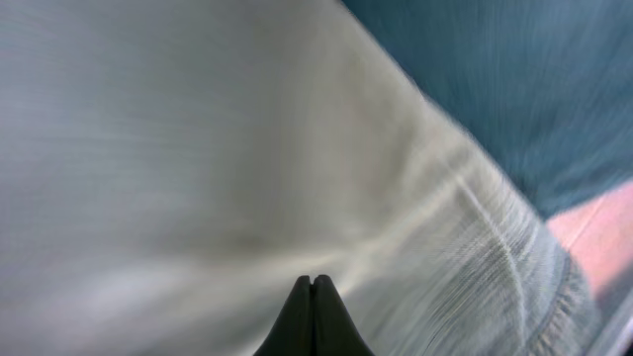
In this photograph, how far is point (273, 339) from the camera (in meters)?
0.06

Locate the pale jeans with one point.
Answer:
(198, 168)

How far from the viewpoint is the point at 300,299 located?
7.7 cm

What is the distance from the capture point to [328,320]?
6.7cm
